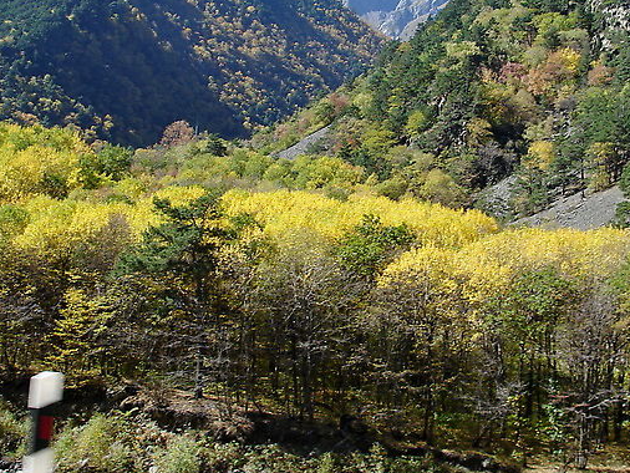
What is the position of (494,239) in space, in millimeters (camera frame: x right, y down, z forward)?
(7555, 136, 27212)

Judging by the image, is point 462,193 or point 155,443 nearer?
point 155,443

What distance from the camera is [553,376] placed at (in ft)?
80.9

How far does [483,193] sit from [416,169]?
7720 millimetres

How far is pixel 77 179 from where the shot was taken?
162ft

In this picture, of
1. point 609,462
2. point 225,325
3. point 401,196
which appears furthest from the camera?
point 401,196

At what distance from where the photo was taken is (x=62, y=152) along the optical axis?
2244 inches

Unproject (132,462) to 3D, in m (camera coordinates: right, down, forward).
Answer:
(-6.02, 7.51, 23.04)

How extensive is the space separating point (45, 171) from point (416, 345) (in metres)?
32.8

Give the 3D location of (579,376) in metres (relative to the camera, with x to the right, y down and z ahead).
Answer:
(9.56, 5.06, 23.38)

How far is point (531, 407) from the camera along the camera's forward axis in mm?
24914

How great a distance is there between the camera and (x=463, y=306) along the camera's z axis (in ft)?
77.3

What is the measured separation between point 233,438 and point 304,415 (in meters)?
2.79

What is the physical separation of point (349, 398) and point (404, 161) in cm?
5017

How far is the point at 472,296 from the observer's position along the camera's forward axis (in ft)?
75.6

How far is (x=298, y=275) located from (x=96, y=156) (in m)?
42.0

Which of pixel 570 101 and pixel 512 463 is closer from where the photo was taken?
pixel 512 463

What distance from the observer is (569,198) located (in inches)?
2370

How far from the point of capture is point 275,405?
26.8 m

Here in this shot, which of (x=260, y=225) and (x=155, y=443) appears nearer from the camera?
(x=155, y=443)

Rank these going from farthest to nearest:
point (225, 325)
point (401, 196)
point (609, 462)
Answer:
point (401, 196) > point (225, 325) > point (609, 462)

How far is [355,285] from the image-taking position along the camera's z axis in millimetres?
25681

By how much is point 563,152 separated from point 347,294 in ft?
145
